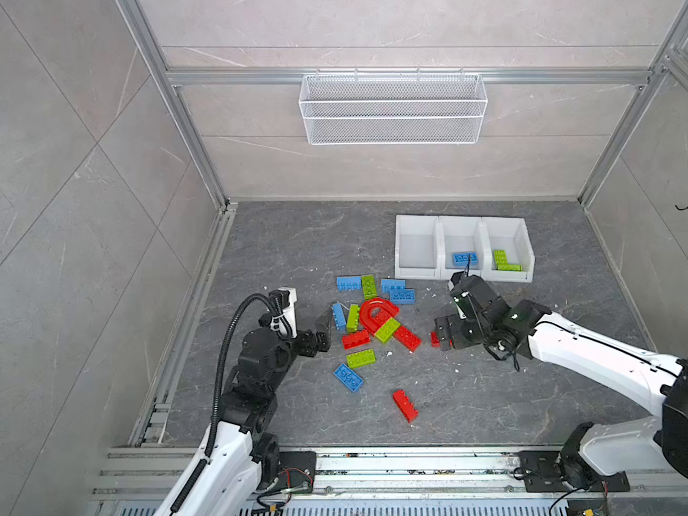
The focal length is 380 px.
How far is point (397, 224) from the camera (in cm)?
107.9
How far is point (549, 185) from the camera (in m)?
1.239
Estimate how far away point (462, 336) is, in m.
0.759
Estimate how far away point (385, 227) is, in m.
1.164
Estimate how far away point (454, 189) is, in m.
1.247
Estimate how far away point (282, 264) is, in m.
1.077
